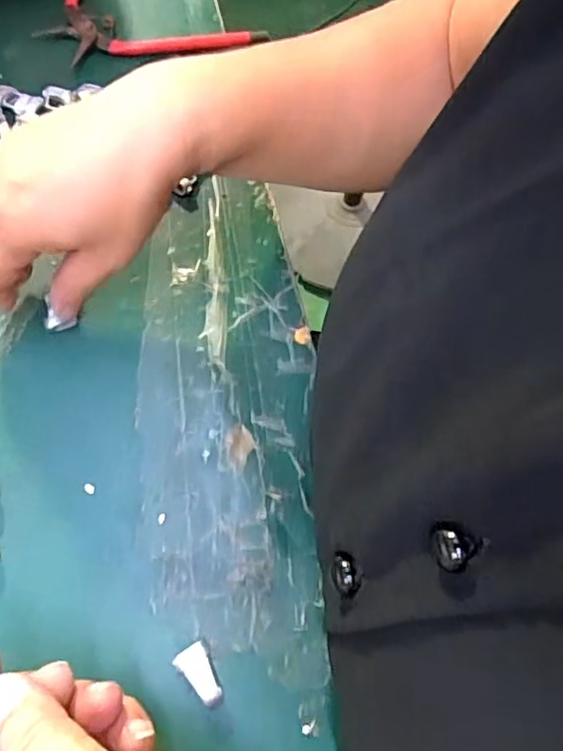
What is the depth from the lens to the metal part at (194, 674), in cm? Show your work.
Edge pixels: (184, 648), (220, 701)
Actual span parallel to the image plane ≈ 2.6 cm
Span in the image = sqrt((220 - 184)^2 + (701 - 648)^2) = 64 px
Focal length ≈ 610 px
Depth = focal length * actual span / span in the image = 610 * 2.6 / 64 = 24.8 cm
